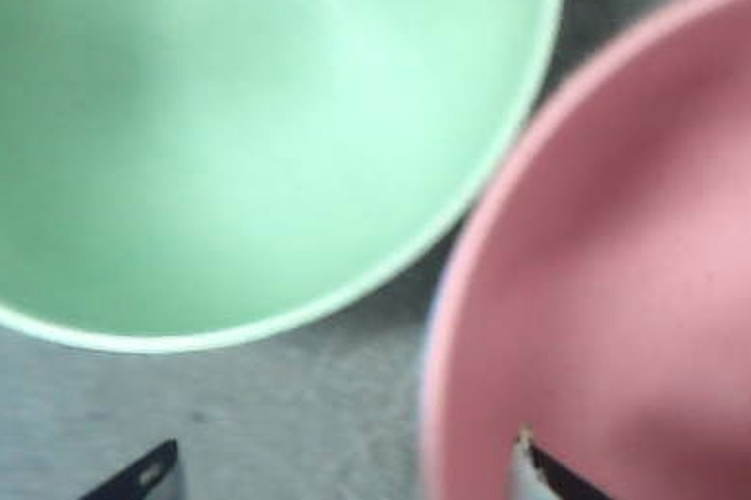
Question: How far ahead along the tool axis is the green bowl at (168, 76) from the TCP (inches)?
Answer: 4.8

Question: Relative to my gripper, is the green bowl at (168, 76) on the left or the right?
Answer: left

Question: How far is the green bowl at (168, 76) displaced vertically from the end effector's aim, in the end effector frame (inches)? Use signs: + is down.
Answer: -1.7

